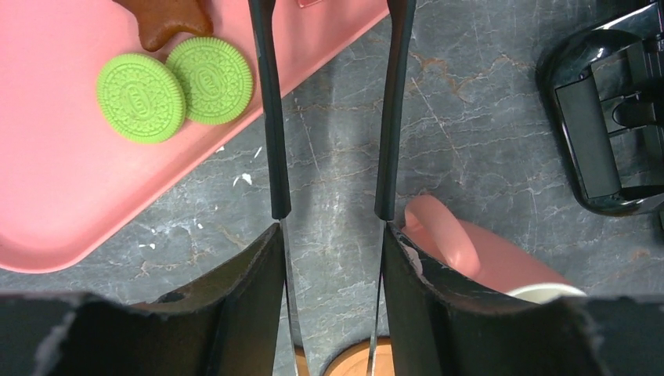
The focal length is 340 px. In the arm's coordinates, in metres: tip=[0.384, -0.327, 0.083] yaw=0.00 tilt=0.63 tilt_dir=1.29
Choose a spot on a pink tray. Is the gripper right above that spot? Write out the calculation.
Pink tray: pixel (84, 178)
Where the gripper would land: (312, 188)
Gap right in the picture: about -0.126 m
Gap up in the picture: about 0.015 m
Picture right, in the arm's axes = (cos(yaw), sin(yaw)) = (cos(0.00), sin(0.00)) = (1.000, 0.000)
Picture up, in the arm's axes = (-sin(yaw), cos(yaw)) = (0.000, 1.000)
Move = gap right * picture right + gap up * picture up = -0.126 * (1.000, 0.000) + 0.015 * (0.000, 1.000) = (-0.126, 0.015) m
New position = tip + move = (0.384, -0.327) + (-0.126, 0.015) = (0.258, -0.312) m
Distance to move = sqrt((-0.126)^2 + 0.015^2) = 0.127 m
Lined up (within 0.02 m)? 0.127 >= 0.02, so no
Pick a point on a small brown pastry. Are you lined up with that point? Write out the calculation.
Small brown pastry: pixel (167, 17)
Where the gripper would land: (312, 188)
Gap right in the picture: about -0.068 m
Gap up in the picture: about 0.094 m
Picture right, in the arm's axes = (cos(yaw), sin(yaw)) = (cos(0.00), sin(0.00)) = (1.000, 0.000)
Picture up, in the arm's axes = (-sin(yaw), cos(yaw)) = (0.000, 1.000)
Move = gap right * picture right + gap up * picture up = -0.068 * (1.000, 0.000) + 0.094 * (0.000, 1.000) = (-0.068, 0.094) m
New position = tip + move = (0.384, -0.327) + (-0.068, 0.094) = (0.316, -0.233) m
Distance to move = sqrt((-0.068)^2 + 0.094^2) = 0.116 m
Lined up (within 0.02 m)? 0.116 >= 0.02, so no
